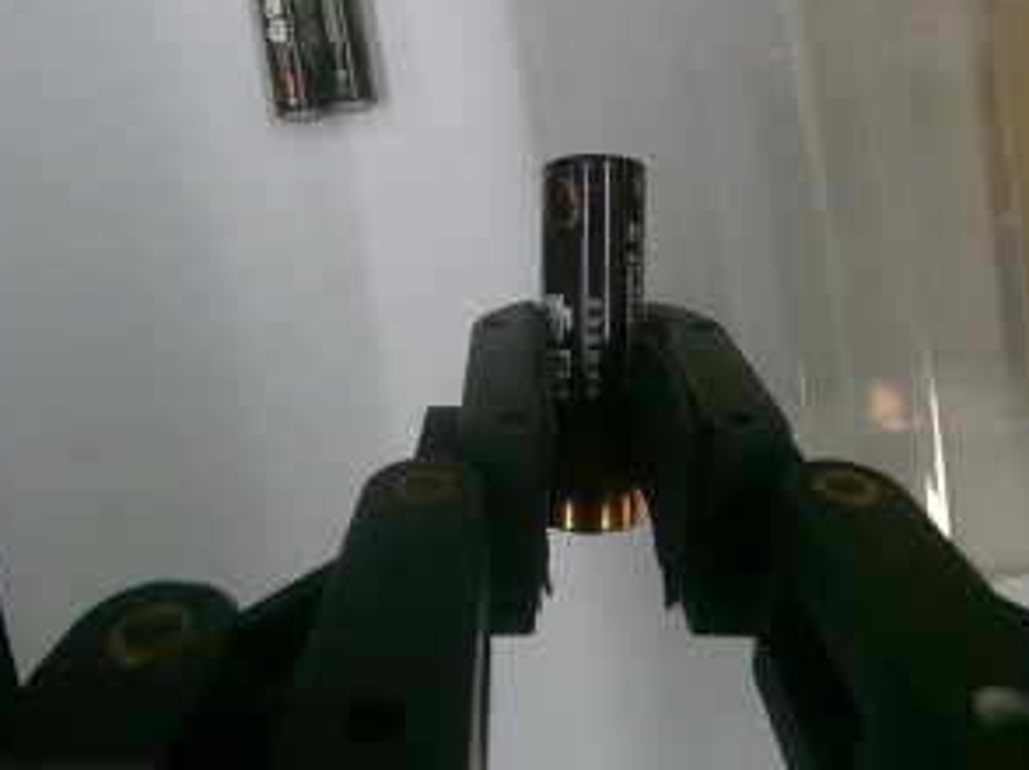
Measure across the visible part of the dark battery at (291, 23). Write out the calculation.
Real span ≈ 1.6 cm
Opposite edges: (262, 28), (321, 19)
Span in pixels = √((321 − 262)² + (28 − 19)²) = 60 px
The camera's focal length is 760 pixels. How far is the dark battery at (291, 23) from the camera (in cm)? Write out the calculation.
Distance from the camera = focal length × real span ÷ span in pixels = 760 × 1.6 ÷ 60 = 20.3 cm
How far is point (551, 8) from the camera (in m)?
0.220
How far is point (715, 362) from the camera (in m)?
0.092
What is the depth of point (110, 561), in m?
0.229
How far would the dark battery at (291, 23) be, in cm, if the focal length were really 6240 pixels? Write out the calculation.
Distance from the camera = focal length × real span ÷ span in pixels = 6240 × 1.6 ÷ 60 = 166.4 cm
